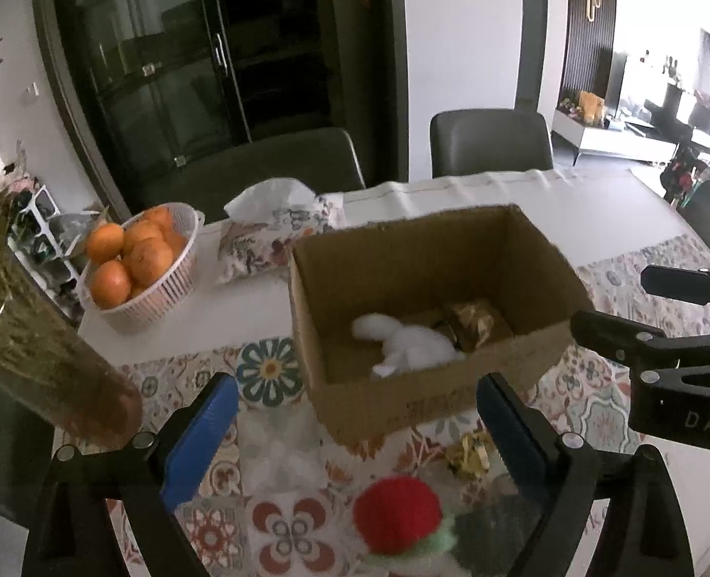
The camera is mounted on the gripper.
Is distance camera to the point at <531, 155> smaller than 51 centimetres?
no
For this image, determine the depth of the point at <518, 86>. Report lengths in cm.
roughly 232.8 centimetres
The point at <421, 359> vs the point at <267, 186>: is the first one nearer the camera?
yes
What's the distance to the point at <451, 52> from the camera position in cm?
roughly 105.1 centimetres
